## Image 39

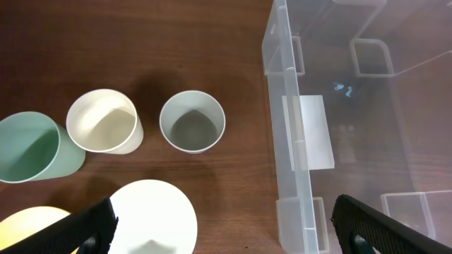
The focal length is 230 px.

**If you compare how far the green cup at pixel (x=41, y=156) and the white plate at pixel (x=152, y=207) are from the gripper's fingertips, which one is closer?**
The white plate.

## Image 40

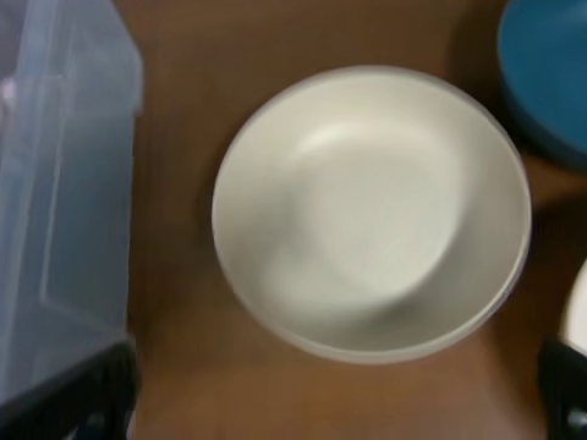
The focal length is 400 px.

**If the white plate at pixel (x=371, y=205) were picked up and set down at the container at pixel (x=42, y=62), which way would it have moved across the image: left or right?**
Left.

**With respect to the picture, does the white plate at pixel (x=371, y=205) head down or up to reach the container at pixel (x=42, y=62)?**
Up.

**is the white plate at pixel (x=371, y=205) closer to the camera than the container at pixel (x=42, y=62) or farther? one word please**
Farther.

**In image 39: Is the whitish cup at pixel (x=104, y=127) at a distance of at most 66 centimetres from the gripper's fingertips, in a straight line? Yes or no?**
Yes.

